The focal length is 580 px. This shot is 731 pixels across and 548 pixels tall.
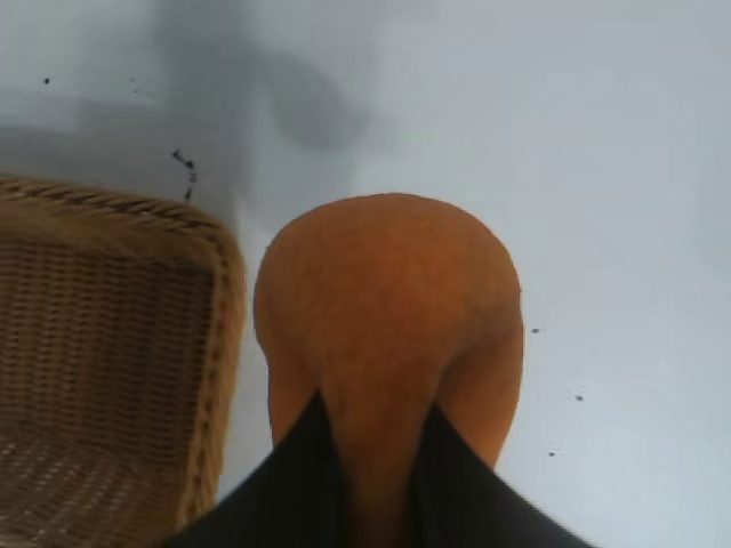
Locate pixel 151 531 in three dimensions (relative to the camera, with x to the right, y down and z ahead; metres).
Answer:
(-0.110, 0.137, 0.299)

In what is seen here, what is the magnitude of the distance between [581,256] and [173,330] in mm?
245

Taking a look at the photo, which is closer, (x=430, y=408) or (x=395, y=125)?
(x=430, y=408)

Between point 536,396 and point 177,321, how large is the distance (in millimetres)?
216

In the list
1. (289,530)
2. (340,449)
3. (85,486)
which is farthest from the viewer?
(85,486)

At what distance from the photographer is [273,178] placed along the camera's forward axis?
0.36 meters

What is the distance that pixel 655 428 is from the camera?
1.058 feet

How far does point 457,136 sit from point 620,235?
108mm

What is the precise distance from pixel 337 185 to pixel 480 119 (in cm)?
9.3

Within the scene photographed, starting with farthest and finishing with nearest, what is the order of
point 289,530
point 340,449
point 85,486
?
1. point 85,486
2. point 340,449
3. point 289,530

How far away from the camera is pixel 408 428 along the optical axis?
0.09m

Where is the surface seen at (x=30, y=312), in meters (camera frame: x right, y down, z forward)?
(-0.211, 0.032, 0.369)

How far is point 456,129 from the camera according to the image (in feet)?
1.13

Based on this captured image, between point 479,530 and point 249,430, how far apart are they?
30.7cm

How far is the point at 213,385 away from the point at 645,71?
288mm

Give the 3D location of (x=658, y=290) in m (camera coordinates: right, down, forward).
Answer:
(0.160, 0.016, 0.326)

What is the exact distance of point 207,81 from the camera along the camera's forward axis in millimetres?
368

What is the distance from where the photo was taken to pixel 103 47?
1.239 feet

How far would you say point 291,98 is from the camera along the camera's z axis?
0.36 meters

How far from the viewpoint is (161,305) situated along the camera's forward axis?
1.180 feet

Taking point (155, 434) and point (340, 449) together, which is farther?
point (155, 434)

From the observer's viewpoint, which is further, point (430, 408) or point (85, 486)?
point (85, 486)

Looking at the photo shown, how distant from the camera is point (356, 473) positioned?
87 millimetres
